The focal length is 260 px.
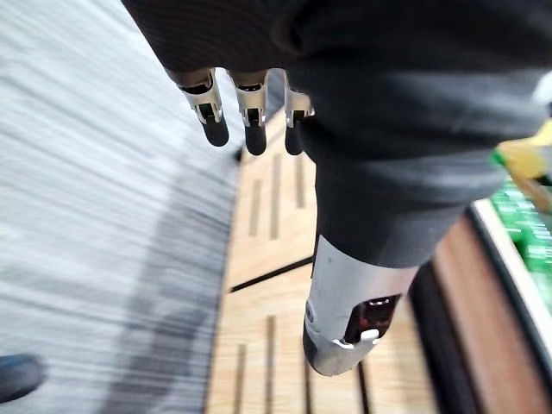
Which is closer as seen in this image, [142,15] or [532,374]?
[142,15]

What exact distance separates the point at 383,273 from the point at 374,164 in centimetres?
3.8

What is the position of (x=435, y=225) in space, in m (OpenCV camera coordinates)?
(0.043, 0.003, 0.074)

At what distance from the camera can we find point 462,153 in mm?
61

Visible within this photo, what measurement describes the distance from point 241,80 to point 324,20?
8.5 centimetres

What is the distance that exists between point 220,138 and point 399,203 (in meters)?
0.125

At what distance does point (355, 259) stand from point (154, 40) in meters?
0.091

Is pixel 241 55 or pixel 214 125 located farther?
pixel 214 125

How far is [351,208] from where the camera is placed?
0.252 feet

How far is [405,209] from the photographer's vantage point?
0.068 metres

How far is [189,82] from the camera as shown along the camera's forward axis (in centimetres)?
10.7

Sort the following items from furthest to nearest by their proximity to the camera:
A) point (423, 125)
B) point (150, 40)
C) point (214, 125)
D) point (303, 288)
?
point (303, 288) > point (214, 125) > point (150, 40) > point (423, 125)

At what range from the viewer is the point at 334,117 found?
68mm

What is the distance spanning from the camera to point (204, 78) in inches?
4.33

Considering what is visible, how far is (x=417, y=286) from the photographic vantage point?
0.935ft

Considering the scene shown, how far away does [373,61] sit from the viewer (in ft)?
0.178

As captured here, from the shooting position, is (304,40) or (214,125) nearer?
(304,40)

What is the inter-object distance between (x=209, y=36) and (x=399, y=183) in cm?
6.3

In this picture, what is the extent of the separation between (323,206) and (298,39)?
0.158 feet

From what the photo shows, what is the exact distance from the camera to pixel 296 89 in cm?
7.5

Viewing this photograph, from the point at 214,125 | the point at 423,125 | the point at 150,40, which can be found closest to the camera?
the point at 423,125

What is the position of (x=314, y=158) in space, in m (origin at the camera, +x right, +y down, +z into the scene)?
(0.010, -0.018, 0.082)

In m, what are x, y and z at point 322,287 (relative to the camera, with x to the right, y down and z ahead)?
(0.016, 0.030, 0.109)
